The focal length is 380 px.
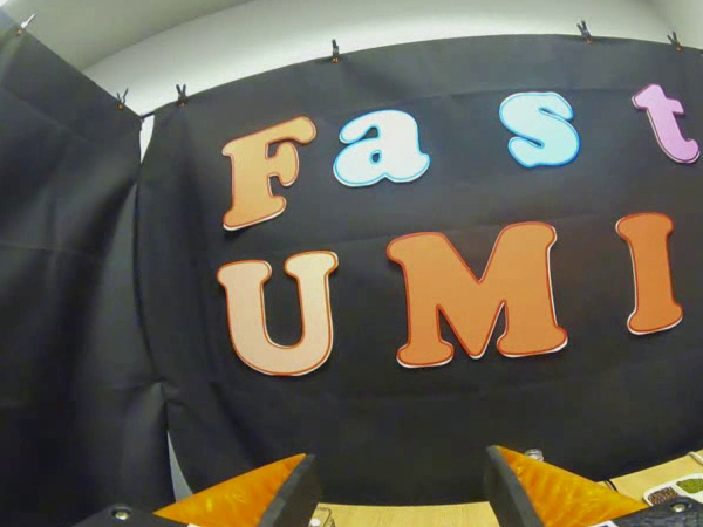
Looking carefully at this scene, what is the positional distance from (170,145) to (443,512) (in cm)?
139.6

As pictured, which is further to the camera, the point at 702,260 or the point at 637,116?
the point at 637,116

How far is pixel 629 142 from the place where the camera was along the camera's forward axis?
693 millimetres

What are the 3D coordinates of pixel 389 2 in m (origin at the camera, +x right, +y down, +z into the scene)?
(0.108, -1.169, 1.134)

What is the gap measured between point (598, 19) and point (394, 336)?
141.6 cm

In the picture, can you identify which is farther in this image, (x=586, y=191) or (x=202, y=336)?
(x=202, y=336)

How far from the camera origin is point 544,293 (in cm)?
68.7

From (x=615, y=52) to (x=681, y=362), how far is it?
40.42 inches

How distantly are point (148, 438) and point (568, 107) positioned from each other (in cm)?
142.8

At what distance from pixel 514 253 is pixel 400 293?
25.9cm

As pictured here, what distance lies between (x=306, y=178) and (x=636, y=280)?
0.822 m

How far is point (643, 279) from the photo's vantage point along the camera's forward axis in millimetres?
621

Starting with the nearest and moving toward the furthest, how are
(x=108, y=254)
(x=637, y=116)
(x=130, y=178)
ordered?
1. (x=637, y=116)
2. (x=108, y=254)
3. (x=130, y=178)

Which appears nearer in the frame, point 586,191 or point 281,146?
point 586,191

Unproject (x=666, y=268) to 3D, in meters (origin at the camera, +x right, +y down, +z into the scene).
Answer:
(0.682, 0.012, 0.606)

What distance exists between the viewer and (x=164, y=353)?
0.916 m

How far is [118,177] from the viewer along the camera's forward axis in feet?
3.356

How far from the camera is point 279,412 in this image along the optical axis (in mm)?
803

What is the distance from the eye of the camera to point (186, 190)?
3.405ft

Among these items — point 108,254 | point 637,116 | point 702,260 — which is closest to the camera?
point 702,260

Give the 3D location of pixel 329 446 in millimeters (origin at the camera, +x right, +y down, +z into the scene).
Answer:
(-61, 469, 756)

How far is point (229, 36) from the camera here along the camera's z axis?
4.400 ft

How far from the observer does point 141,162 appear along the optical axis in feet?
3.801
